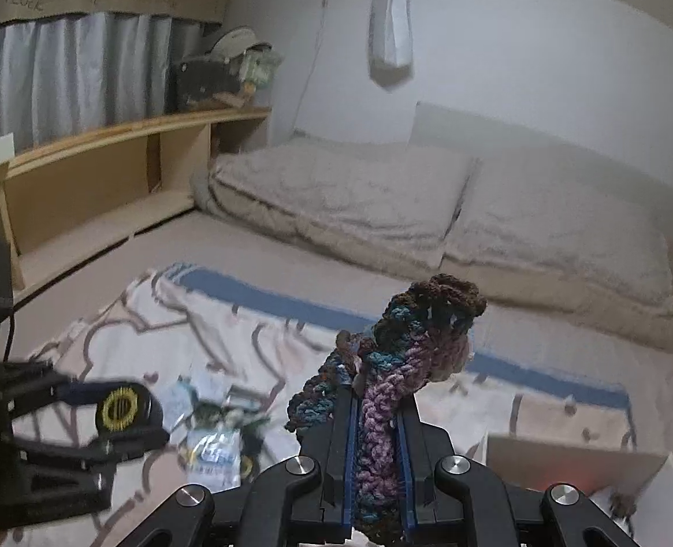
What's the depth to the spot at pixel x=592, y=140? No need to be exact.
about 88 centimetres

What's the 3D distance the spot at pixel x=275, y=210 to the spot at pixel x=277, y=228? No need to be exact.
about 5 centimetres

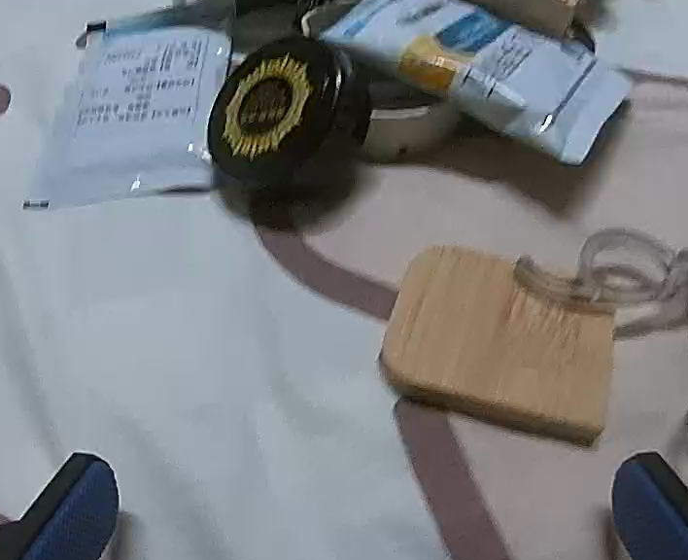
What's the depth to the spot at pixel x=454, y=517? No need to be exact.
about 12 centimetres

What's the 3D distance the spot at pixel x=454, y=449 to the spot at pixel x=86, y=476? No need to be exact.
about 8 centimetres

